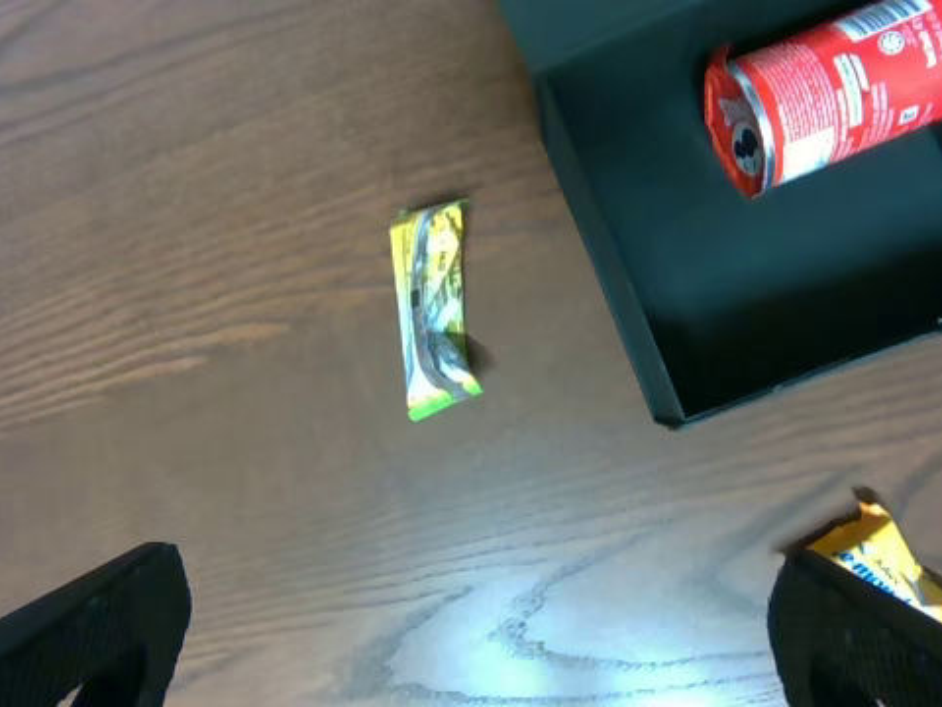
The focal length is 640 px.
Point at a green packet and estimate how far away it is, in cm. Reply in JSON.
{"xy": [426, 232], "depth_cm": 35.6}
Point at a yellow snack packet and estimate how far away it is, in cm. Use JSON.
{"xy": [864, 546], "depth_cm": 31.6}
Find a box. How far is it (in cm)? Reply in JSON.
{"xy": [764, 287], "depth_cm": 35.2}
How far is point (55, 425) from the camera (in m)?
0.424
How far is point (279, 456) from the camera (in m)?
0.396
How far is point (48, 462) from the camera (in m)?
0.423
